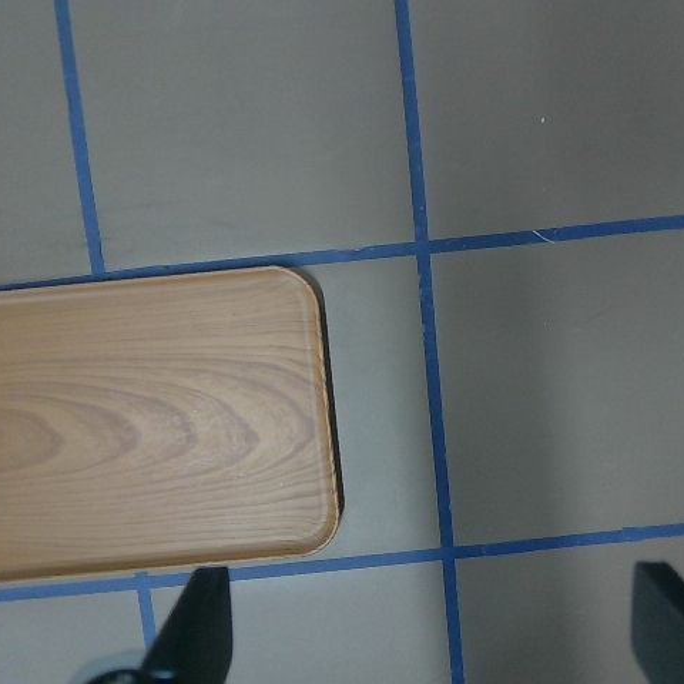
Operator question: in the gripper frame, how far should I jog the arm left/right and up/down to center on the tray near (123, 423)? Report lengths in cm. left 21 cm, down 4 cm
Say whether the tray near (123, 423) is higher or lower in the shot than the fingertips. higher
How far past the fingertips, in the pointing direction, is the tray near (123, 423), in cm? ~34 cm
